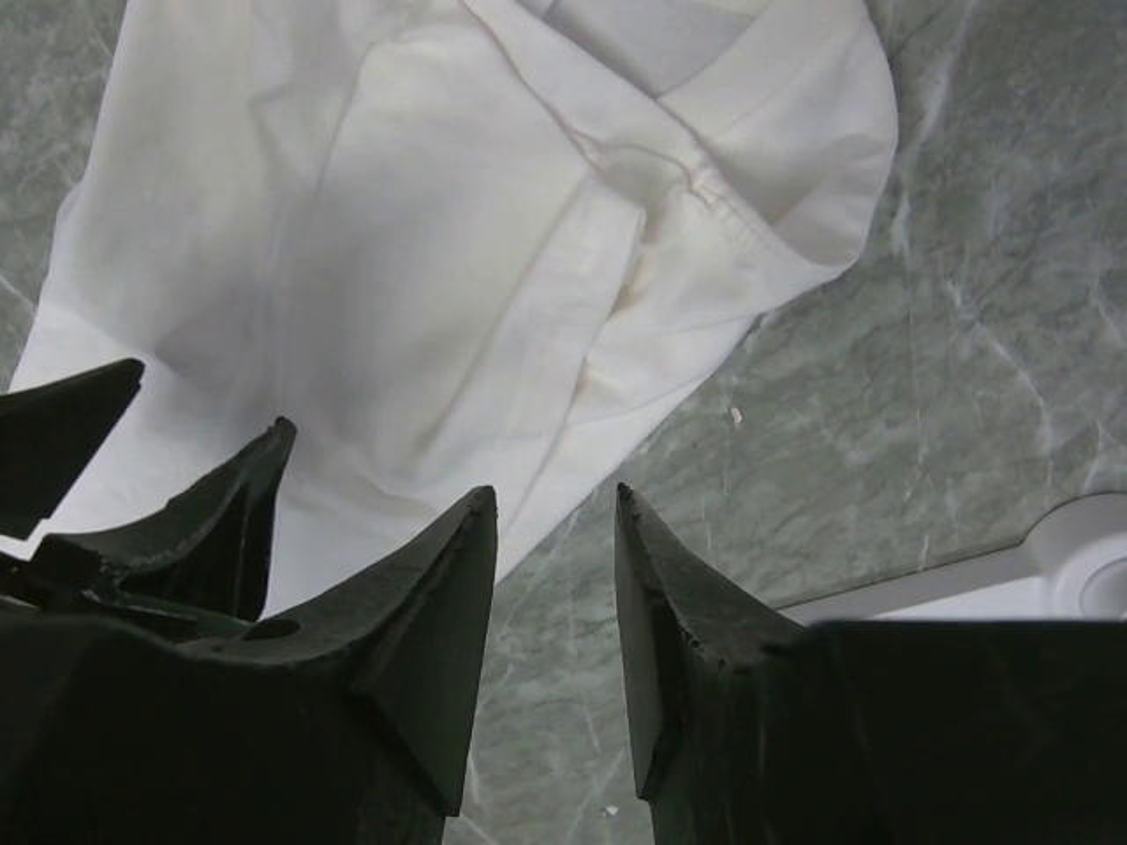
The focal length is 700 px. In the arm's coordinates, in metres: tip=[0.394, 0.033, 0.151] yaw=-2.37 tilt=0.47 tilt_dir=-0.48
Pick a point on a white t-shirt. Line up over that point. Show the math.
White t-shirt: pixel (400, 227)
Going straight down, the gripper lands at: (623, 320)
Gap right in the picture: about -0.088 m
Gap up in the picture: about 0.034 m
Picture right, in the arm's axes = (cos(yaw), sin(yaw)) = (cos(-2.37), sin(-2.37)) = (-0.717, -0.697)
Picture up, in the arm's axes = (-sin(yaw), cos(yaw)) = (0.697, -0.717)
Move = gap right * picture right + gap up * picture up = -0.088 * (-0.717, -0.697) + 0.034 * (0.697, -0.717) = (0.087, 0.037) m
Target = tip + move = (0.394, 0.033) + (0.087, 0.037) = (0.481, 0.070) m
Length of the move = sqrt(0.087^2 + 0.037^2) = 0.095 m
Lined up before moving (within 0.02 m)? 0.095 >= 0.02, so no
